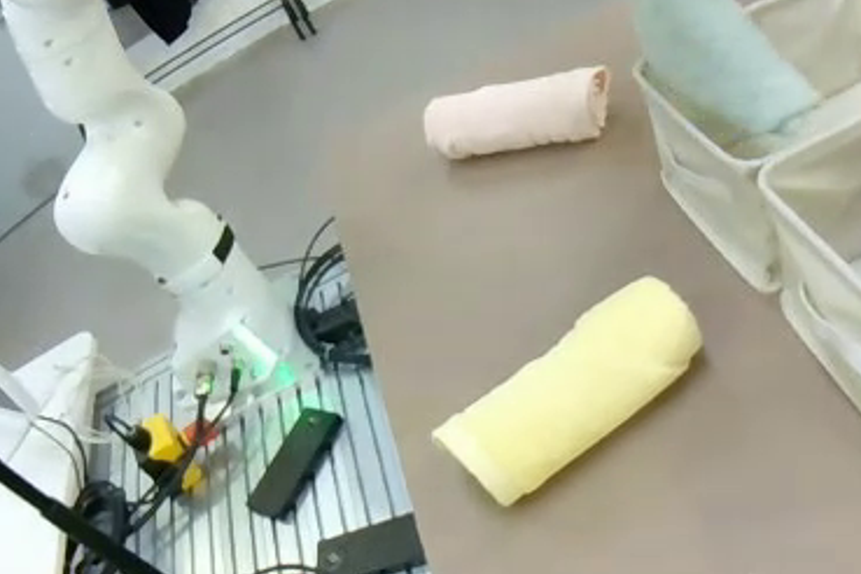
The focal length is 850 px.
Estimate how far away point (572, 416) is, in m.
0.641
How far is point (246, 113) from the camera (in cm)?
360.5
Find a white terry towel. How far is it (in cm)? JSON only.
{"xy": [551, 110], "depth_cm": 92.8}
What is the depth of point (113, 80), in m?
0.830
